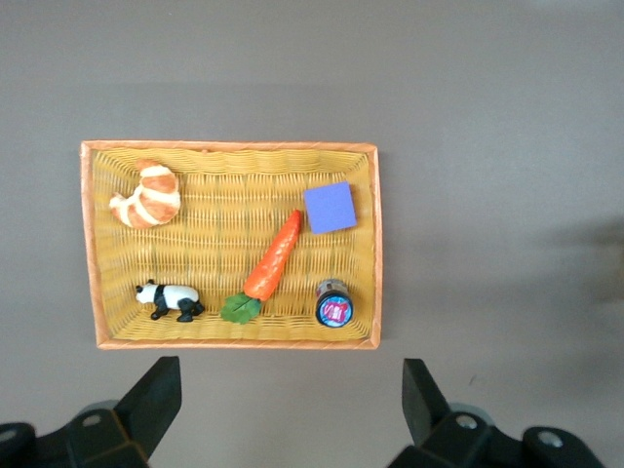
* **the basket real width:** 27.7 centimetres
* **the basket measured length:** 39.6 centimetres
* **dist the basket @ x=241, y=189 to the purple block @ x=330, y=209:** 14.6 centimetres
* **direct distance the toy carrot @ x=241, y=307–the croissant @ x=152, y=205:** 18.6 centimetres
* **grip width for the purple block:** 6.2 centimetres
